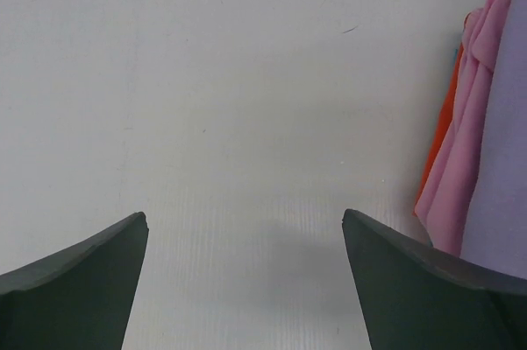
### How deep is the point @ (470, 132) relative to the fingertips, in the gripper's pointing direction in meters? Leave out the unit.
0.066

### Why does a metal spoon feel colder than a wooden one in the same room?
Metal conducts heat away from your hand faster than wood does, so it feels colder even at the same temperature.

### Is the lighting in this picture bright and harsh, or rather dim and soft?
It's rather dim and soft, with only faint shadows on the pale surface.

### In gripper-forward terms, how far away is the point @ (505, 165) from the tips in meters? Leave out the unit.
0.033

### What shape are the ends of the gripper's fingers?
They're angular and wedge-like, each with a pointed upper corner facing inward.

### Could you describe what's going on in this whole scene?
A mostly bare, pale surface fills the view, with the two dark fingers of a gripper reaching in from the bottom corners. Along the right edge there are pieces of fabric in lavender, pink and orange-red, with a tiny bit of blue near the top.

